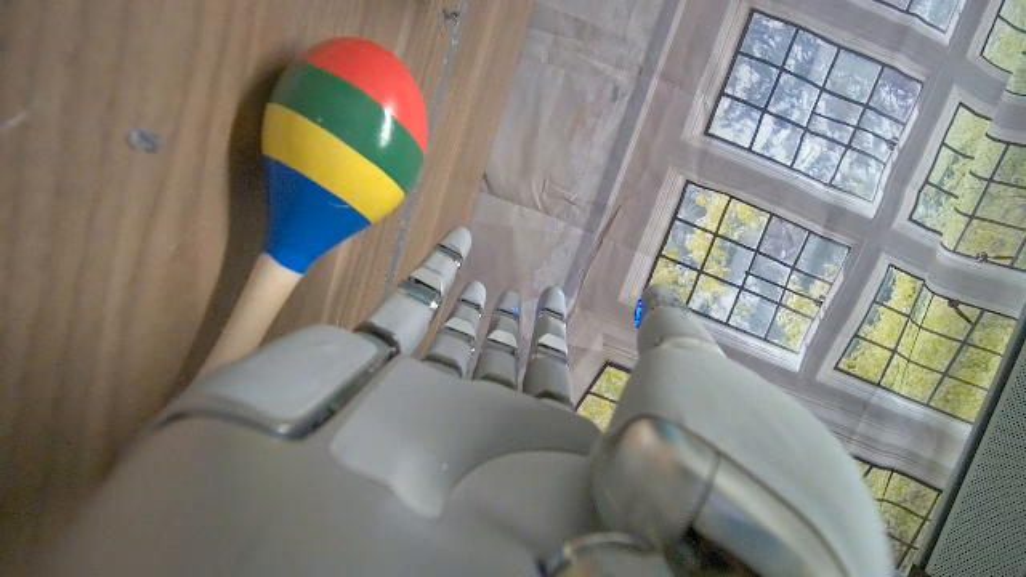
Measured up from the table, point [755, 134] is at 365 mm.
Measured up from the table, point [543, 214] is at 105 mm.
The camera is 118 mm above the table.
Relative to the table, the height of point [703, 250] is 351 mm.
